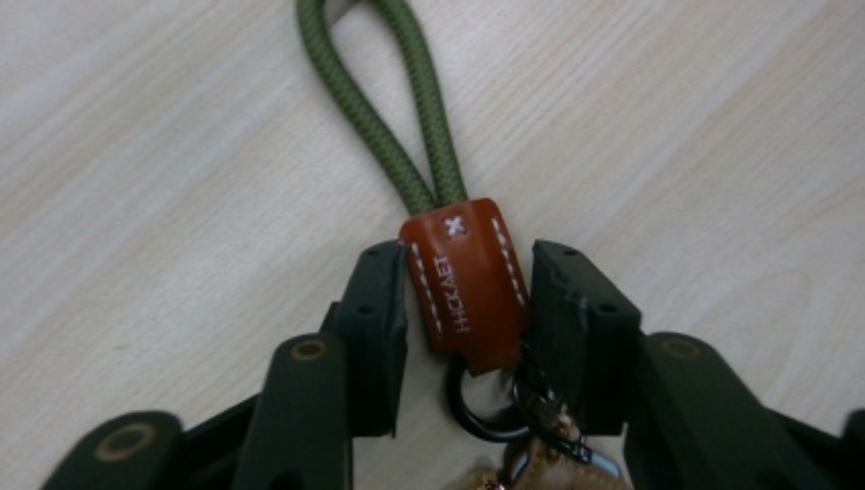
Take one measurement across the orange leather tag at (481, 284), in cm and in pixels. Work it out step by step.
Physical size ≈ 2.2 cm
Opposite edges: (420, 302), (521, 274)
Size in the image = √((521 - 420)² + (302 - 274)²) = 105 px
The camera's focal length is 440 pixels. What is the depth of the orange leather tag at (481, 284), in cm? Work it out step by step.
Depth = focal length × physical size / size in the image = 440 × 2.2 / 105 = 9.2 cm
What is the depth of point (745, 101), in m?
0.116
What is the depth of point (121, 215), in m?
0.109
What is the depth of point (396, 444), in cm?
11.1
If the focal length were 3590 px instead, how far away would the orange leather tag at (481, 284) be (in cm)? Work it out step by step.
Depth = focal length × physical size / size in the image = 3590 × 2.2 / 105 = 75.2 cm
